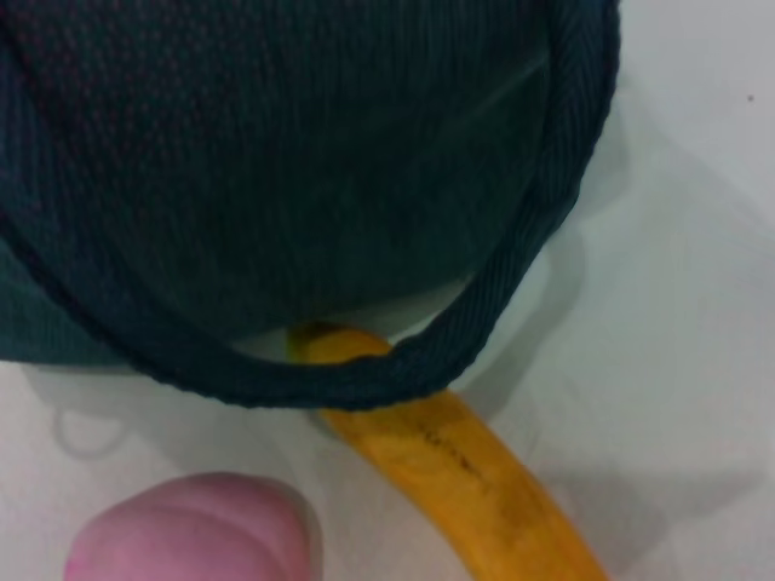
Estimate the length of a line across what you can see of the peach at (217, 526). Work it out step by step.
Physical size ≈ 7.3 cm
Edges: (85, 526), (316, 526)
Apparent size = 316 - 85 = 231 px
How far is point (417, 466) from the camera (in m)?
0.230
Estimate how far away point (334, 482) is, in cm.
25.7
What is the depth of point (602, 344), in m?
0.268
